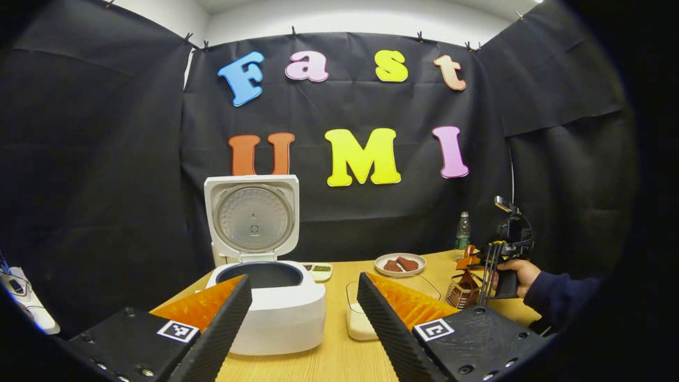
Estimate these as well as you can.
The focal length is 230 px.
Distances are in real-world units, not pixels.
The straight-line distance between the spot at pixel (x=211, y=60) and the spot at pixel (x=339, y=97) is 31.4 inches.
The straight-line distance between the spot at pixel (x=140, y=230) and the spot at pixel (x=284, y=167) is 28.2 inches.
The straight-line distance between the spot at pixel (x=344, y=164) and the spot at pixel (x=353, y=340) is 30.8 inches.
